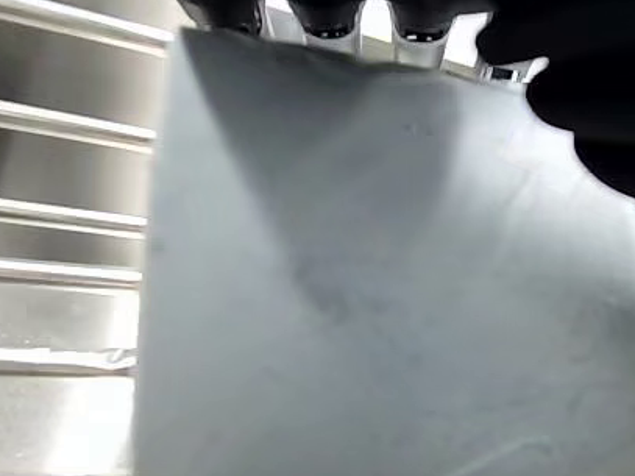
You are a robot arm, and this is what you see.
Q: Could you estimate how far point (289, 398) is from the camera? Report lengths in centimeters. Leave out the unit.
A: 7.3
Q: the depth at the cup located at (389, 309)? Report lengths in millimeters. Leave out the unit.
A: 76
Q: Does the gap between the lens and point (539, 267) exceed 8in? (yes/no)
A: no
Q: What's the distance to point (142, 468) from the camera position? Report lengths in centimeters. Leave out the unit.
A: 7.4
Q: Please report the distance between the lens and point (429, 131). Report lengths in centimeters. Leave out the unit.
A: 8.4
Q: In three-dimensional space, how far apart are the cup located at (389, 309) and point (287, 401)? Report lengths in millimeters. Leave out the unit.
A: 20
